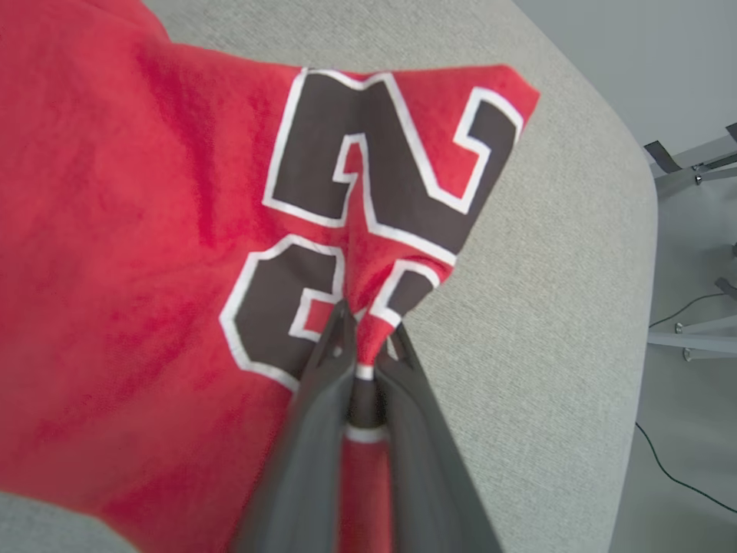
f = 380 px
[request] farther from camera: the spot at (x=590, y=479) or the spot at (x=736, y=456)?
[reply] the spot at (x=736, y=456)
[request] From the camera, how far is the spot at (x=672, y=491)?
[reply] 107.6 cm
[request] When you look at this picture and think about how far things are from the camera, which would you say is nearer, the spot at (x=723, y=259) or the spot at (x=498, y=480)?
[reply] the spot at (x=498, y=480)
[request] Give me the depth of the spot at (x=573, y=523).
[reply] 23.0 cm
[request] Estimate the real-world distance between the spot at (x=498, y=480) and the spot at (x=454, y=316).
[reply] 9.5 cm
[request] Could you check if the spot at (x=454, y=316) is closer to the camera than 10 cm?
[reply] no
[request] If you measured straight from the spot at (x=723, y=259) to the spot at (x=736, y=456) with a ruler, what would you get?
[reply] 66.5 cm
